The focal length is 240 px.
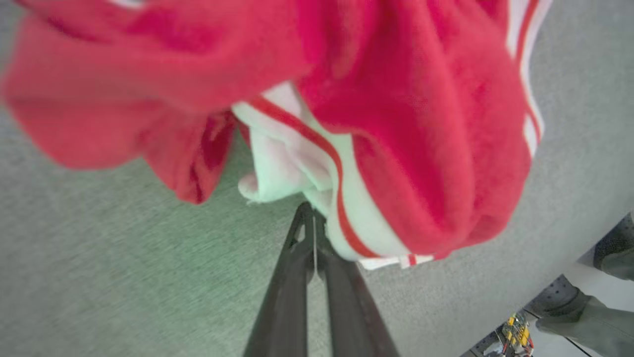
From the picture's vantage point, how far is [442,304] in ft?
0.552

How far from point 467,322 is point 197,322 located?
19.3 cm

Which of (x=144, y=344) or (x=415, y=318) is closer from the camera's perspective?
(x=144, y=344)

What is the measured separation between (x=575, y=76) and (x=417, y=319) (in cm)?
21.0

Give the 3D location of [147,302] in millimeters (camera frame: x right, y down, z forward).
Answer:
(-77, 60, 109)

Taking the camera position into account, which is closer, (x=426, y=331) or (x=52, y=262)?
(x=52, y=262)

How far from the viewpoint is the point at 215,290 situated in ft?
0.383

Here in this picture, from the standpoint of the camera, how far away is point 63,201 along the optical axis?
95mm

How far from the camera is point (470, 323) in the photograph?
0.184 meters

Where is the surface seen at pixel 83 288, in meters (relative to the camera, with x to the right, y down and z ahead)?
(-0.101, 0.050, 0.101)

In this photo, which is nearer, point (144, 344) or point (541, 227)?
point (144, 344)

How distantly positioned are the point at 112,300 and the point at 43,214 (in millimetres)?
46

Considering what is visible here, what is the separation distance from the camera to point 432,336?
0.174 metres

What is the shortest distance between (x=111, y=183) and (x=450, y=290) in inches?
8.19

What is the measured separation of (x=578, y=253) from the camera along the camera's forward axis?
215mm

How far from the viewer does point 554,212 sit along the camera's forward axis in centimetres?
18.8

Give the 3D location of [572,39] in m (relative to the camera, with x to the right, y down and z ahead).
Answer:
(0.183, -0.095, 0.159)

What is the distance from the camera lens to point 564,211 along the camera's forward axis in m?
0.192

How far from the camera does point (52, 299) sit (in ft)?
0.321

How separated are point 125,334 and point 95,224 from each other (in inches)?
2.14

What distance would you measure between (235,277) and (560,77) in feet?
0.810
